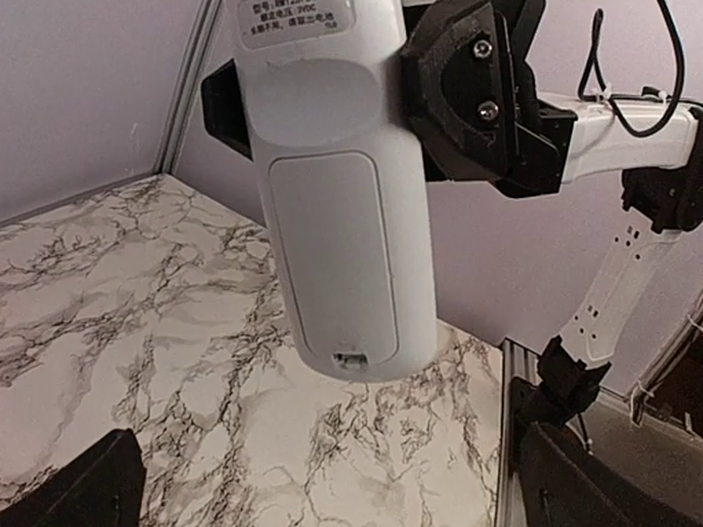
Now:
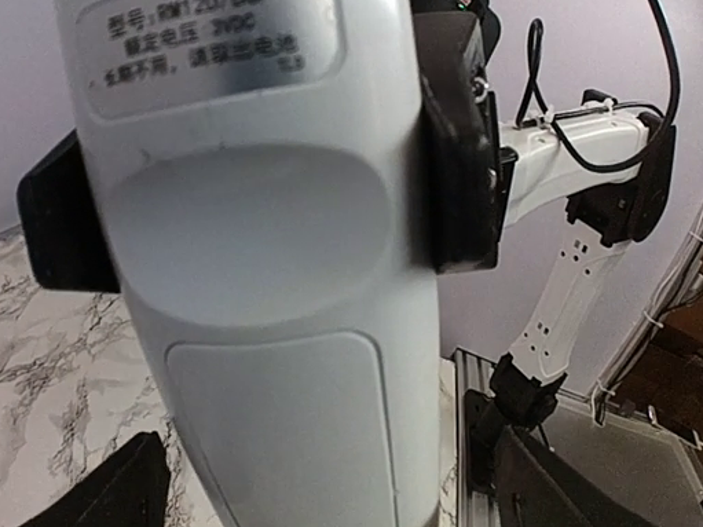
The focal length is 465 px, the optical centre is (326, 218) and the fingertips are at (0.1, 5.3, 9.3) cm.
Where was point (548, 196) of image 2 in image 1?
[603, 164]
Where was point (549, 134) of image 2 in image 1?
[606, 108]
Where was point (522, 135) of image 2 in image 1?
[583, 105]
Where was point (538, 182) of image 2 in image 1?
[594, 145]
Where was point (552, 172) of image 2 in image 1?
[606, 140]
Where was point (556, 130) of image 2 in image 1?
[612, 105]
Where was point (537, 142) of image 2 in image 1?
[595, 112]
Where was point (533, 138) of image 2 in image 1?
[592, 108]
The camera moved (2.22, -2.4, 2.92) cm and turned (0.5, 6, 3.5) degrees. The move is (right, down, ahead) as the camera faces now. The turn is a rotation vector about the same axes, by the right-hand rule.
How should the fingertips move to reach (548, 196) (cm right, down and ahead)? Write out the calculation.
In image 1: (603, 164)
Lens distortion: too large to triangulate
Estimated depth ≈ 28.3 cm
Right of the camera ≈ 14.7 cm
Down from the camera ≈ -1.5 cm
From the fingertips = (right, down, depth) - fingertips = (14.7, -1.5, 28.3) - (0.1, 5.3, 9.3) = (14.6, -6.8, 19.0) cm
Would the fingertips close on that exact spot? no
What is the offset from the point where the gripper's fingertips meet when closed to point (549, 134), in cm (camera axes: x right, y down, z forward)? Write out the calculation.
In image 1: (606, 108)
Lens distortion: too large to triangulate
Estimated depth ≈ 27.9 cm
Right of the camera ≈ 14.7 cm
Down from the camera ≈ -5.6 cm
From the fingertips = (right, down, depth) - fingertips = (14.7, -5.6, 27.9) - (0.1, 5.3, 9.3) = (14.6, -10.9, 18.6) cm
Would the fingertips close on that exact spot? no
